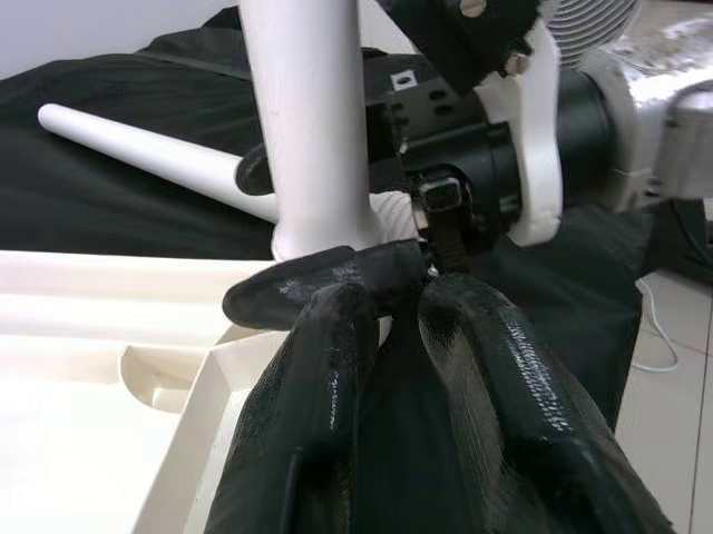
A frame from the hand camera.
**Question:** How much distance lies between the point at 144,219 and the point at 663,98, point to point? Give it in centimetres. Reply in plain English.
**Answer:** The distance of the point at 144,219 from the point at 663,98 is about 27.9 centimetres.

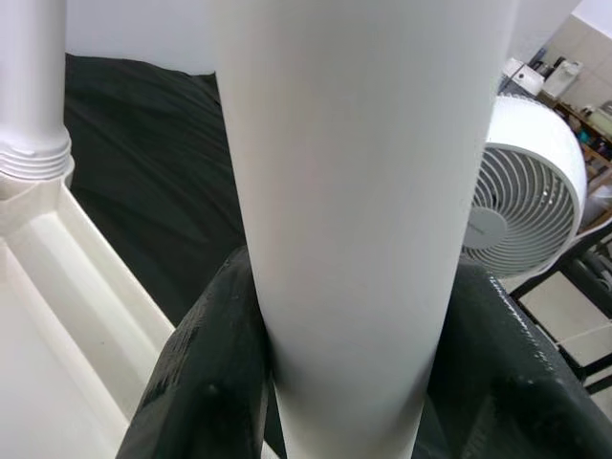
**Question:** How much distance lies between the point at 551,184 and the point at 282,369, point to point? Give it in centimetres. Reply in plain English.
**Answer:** The distance of the point at 551,184 from the point at 282,369 is about 52.1 centimetres.

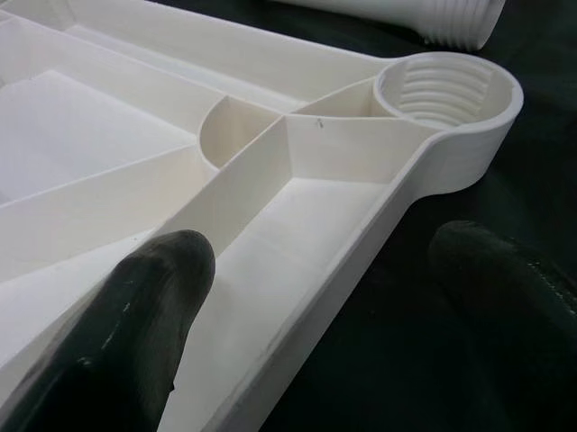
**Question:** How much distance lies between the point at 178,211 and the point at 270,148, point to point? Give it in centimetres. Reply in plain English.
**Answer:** The distance of the point at 178,211 from the point at 270,148 is about 5.1 centimetres.

